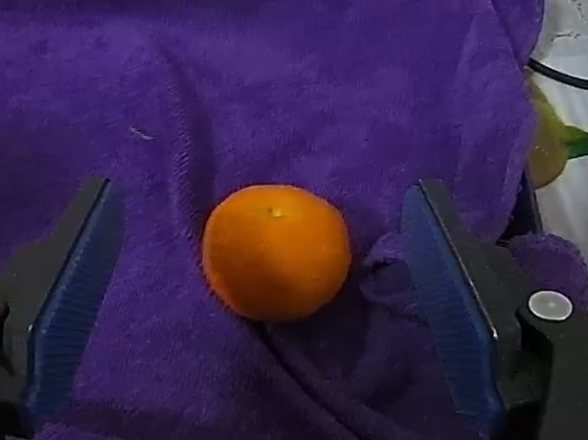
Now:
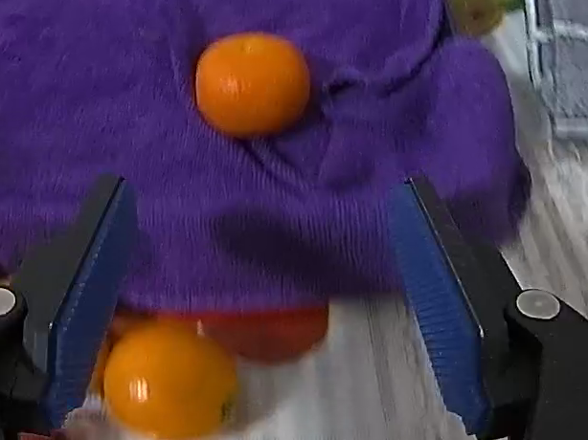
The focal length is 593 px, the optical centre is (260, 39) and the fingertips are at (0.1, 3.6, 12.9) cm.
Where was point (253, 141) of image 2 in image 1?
[270, 325]
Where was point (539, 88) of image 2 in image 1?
out of view
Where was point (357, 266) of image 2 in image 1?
out of view
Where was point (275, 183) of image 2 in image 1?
[295, 387]
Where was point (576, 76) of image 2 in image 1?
out of view
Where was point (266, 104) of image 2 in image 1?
[293, 283]
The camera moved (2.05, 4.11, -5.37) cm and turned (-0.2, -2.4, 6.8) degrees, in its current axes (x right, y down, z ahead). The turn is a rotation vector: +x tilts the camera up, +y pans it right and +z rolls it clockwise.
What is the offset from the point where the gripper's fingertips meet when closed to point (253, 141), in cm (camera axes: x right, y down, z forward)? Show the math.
In image 1: (270, 325)
Lens distortion: too large to triangulate
Depth by eye ≈ 20.3 cm
Right of the camera = (x - centre x) × depth / focal length = (253 - 260) × 20.3 / 593 = -0.2 cm
Down from the camera = (y - centre y) × depth / focal length = (141 - 39) × 20.3 / 593 = 3.5 cm
Offset = (right, down, depth) - fingertips = (-0.2, 3.5, 20.3) - (0.1, 3.6, 12.9) = (-0.3, -0.1, 7.4) cm
Is that point where the fingertips would close? no
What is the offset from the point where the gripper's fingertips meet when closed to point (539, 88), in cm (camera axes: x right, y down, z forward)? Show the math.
In image 1: out of view, so can't triangulate
Depth by eye ≈ 19.1 cm
Right of the camera ≈ 9.8 cm
Down from the camera ≈ 1.7 cm
Offset = (right, down, depth) - fingertips = (9.8, 1.7, 19.1) - (0.1, 3.6, 12.9) = (9.7, -1.9, 6.2) cm
Is that point where the fingertips would close? no
